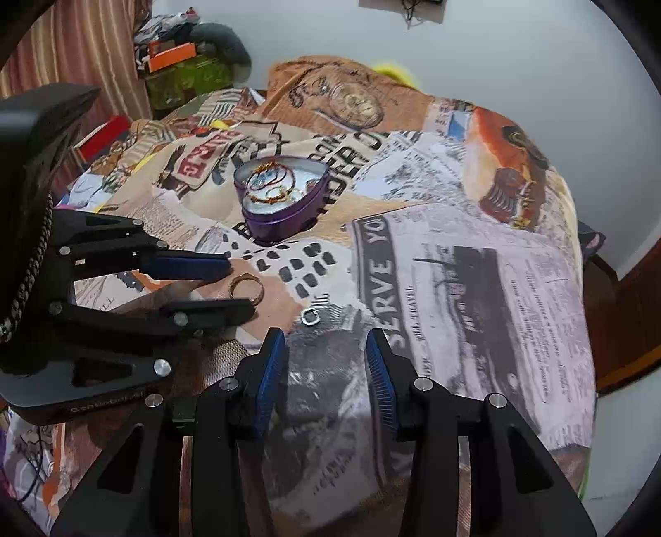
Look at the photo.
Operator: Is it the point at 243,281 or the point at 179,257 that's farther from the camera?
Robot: I'd go with the point at 243,281.
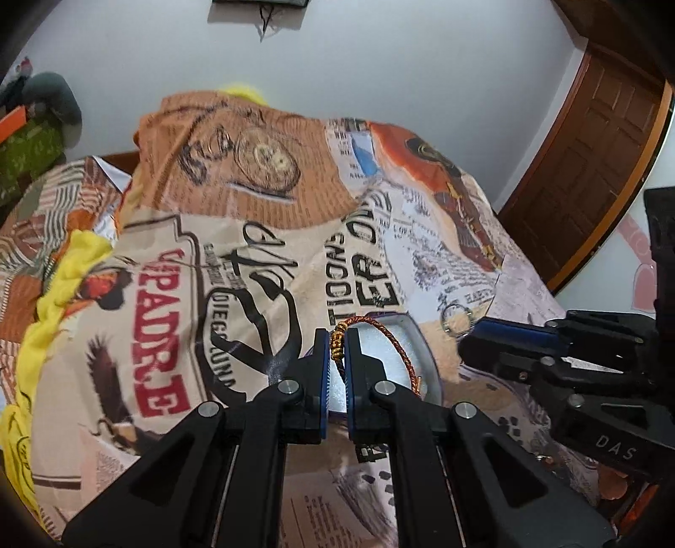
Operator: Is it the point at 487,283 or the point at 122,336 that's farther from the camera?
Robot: I'd go with the point at 487,283.
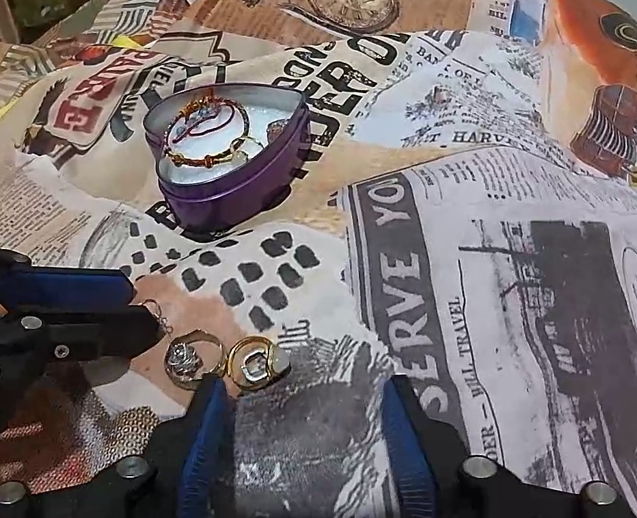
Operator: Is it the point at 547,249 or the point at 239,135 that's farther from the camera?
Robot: I'd go with the point at 239,135.
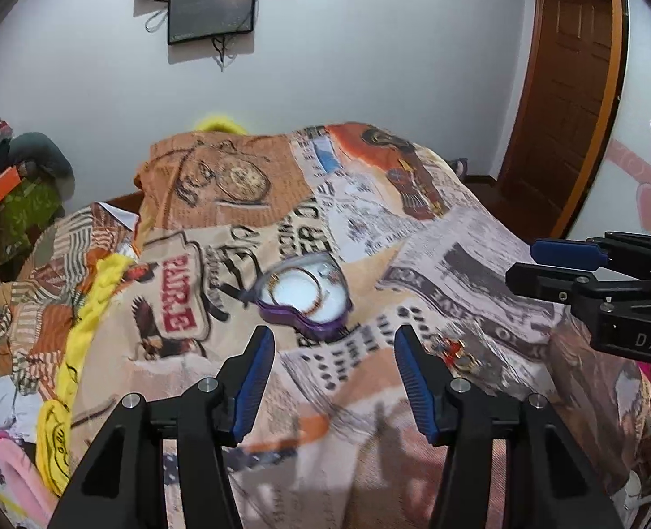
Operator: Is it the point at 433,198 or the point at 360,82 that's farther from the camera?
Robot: I'd go with the point at 360,82.
